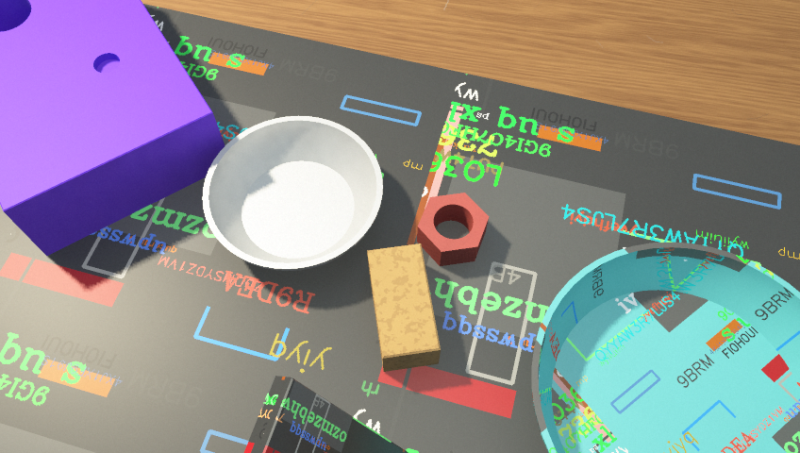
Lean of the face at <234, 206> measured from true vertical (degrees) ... 42
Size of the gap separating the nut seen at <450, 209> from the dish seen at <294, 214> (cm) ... 2.1
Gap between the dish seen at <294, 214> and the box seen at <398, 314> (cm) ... 0.6
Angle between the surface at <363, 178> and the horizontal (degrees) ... 55
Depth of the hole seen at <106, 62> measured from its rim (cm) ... 0.5
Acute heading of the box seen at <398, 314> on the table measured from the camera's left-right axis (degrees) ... 81
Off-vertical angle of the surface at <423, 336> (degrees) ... 90
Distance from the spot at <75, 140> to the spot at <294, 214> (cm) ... 11.3
